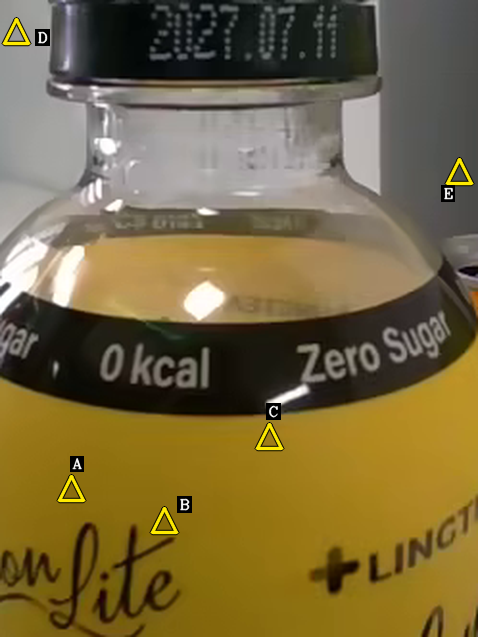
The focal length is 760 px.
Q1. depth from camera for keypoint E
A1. ~295 millimetres

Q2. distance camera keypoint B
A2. ~71 millimetres

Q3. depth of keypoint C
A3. ~71 millimetres

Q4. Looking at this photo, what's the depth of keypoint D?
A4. ~830 millimetres

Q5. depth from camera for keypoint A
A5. ~73 millimetres

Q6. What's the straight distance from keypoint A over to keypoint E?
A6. ~256 millimetres

